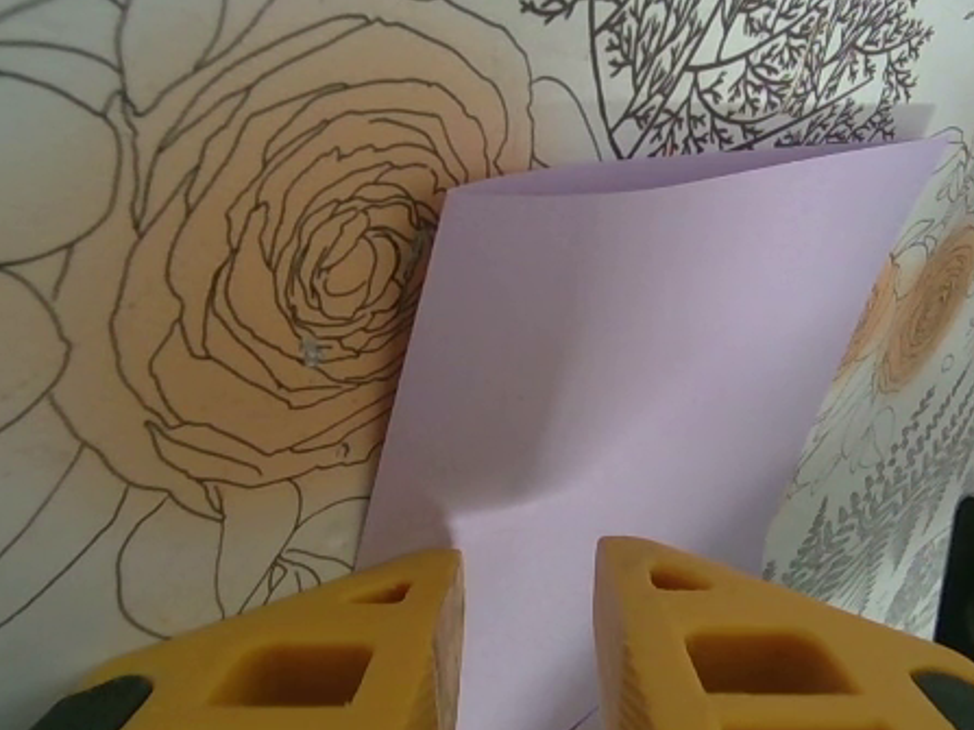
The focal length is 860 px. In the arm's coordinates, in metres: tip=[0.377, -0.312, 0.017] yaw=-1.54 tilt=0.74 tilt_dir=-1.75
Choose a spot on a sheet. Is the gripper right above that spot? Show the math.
Sheet: at (650, 332)
Going straight down, the gripper lands at: (489, 551)
Error right in the picture ≈ 0.024 m
Error up in the picture ≈ 0.019 m
Picture right, in the arm's axes = (cos(yaw), sin(yaw)) = (cos(-1.54), sin(-1.54)) = (0.031, -1.000)
Picture up, in the arm's axes = (-sin(yaw), cos(yaw)) = (1.000, 0.031)
Move = error right × picture right + error up × picture up = 0.024 × (0.031, -1.000) + 0.019 × (1.000, 0.031) = (0.020, -0.023) m
Target = tip + move = (0.377, -0.312) + (0.020, -0.023) = (0.397, -0.335) m
Length of the move = √(0.020² + (-0.023)²) = 0.030 m
Lined up (within 0.02 m)? 0.030 ≥ 0.02, so no
